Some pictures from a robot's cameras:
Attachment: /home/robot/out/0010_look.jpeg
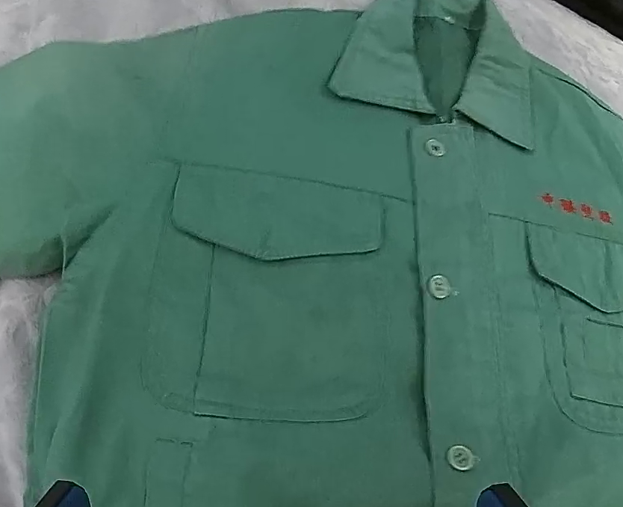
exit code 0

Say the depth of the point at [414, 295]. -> 282 mm
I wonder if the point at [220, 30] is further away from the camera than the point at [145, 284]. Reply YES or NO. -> YES
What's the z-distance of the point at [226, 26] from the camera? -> 356 mm
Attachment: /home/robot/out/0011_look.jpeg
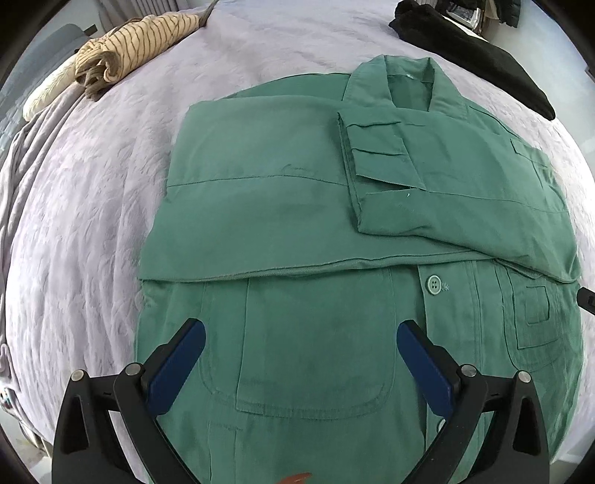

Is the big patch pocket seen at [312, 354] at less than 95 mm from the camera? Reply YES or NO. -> NO
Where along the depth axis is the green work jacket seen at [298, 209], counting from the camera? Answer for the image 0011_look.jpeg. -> 189 mm
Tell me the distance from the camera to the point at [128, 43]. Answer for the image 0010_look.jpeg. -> 343 mm
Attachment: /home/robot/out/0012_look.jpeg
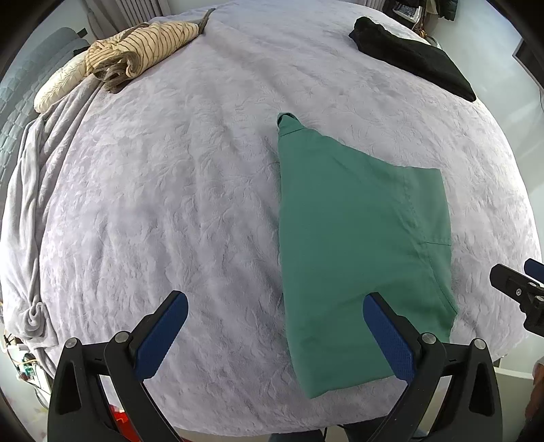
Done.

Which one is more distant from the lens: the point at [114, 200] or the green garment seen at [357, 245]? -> The point at [114, 200]
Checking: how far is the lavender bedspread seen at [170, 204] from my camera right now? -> 331 mm
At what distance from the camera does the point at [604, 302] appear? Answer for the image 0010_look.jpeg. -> 304 mm
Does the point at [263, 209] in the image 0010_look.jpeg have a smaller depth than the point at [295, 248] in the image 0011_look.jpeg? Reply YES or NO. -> NO
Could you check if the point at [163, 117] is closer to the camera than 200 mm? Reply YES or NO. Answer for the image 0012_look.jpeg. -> NO
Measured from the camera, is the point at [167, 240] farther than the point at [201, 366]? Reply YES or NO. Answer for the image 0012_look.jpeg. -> YES
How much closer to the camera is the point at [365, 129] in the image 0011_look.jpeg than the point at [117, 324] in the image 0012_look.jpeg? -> 68 mm
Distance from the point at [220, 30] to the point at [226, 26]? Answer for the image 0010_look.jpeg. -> 5 mm
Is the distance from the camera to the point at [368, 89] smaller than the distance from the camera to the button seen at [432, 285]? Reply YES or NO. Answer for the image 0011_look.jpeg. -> NO
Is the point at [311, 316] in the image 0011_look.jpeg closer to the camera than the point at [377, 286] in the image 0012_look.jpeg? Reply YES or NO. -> YES
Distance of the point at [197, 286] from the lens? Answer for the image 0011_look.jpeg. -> 180 mm
